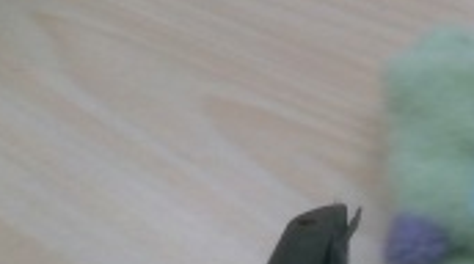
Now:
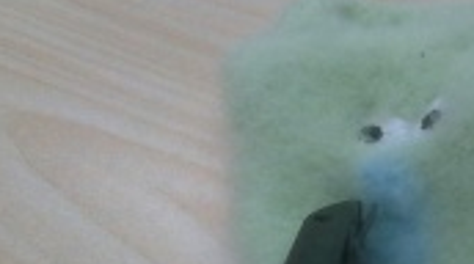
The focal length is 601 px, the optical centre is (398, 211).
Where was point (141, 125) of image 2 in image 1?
[303, 111]
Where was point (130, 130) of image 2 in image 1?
[295, 114]
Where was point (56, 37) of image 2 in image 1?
[237, 47]
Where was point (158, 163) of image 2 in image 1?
[317, 137]
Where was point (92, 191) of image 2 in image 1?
[268, 153]
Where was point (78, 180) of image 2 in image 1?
[258, 145]
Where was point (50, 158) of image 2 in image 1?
[236, 129]
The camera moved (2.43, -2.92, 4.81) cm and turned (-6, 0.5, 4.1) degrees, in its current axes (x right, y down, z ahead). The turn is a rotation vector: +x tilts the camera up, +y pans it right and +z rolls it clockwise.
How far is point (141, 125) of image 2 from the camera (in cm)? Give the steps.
In image 1: (303, 111)
Lens distortion: small
Without the rotation = (303, 111) rotated by (6, -0.5, -4.1) degrees = (286, 52)
Parallax in x = 286 - 141 = 145 px
Pixels from centre = 286 - 398 = -112 px
Depth = (focal length × move right - pixels from centre × move ahead) / parallax = (601 × 2.43 - (-112) × 4.81) / 145 = (1460.43 - (-538.72)) / 145 = 1999.15 / 145 = 13.8 cm
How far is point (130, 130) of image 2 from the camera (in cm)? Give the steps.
In image 1: (295, 114)
Lens distortion: small
Without the rotation = (295, 114) rotated by (6, -0.5, -4.1) degrees = (278, 56)
Parallax in x = 278 - 130 = 148 px
Pixels from centre = 278 - 398 = -120 px
Depth = (focal length × move right - pixels from centre × move ahead) / parallax = (601 × 2.43 - (-120) × 4.81) / 148 = (1460.43 - (-577.2)) / 148 = 2037.63 / 148 = 13.8 cm
